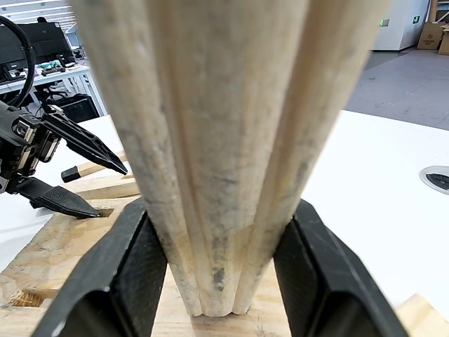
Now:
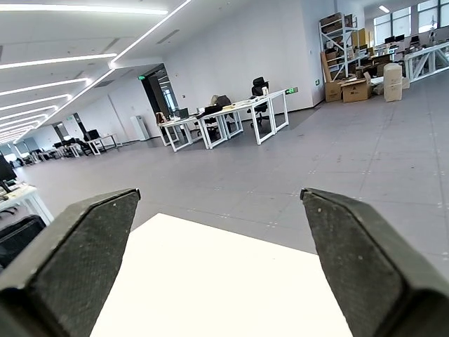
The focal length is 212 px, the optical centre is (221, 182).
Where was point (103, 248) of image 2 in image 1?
on the gripper
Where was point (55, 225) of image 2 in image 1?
on the gripper
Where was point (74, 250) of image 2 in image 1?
on the gripper
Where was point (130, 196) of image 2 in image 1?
on the gripper
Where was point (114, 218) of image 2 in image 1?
on the gripper
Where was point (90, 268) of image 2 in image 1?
on the gripper
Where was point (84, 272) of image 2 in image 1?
on the gripper
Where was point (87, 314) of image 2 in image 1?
on the gripper
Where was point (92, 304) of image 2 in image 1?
on the gripper
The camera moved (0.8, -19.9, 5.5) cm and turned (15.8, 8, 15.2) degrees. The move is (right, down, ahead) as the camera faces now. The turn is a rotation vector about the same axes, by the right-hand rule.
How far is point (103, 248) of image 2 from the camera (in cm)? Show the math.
In image 1: it moves with the camera, so can't triangulate
Depth by eye ≈ 7.3 cm
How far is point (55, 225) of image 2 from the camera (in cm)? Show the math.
In image 1: it moves with the camera, so can't triangulate
Depth by eye ≈ 6.5 cm
